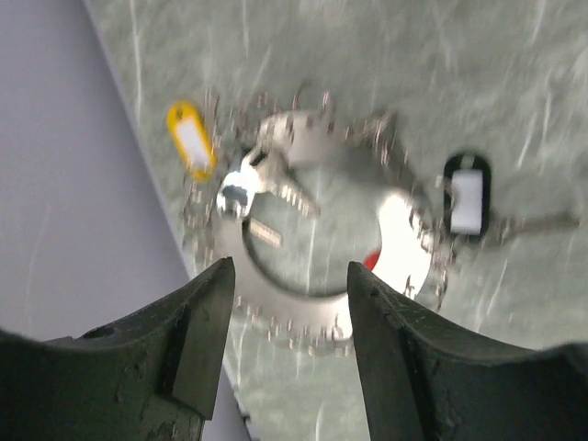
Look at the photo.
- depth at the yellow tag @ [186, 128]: 22 cm
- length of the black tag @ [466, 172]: 5 cm
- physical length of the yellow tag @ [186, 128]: 5 cm
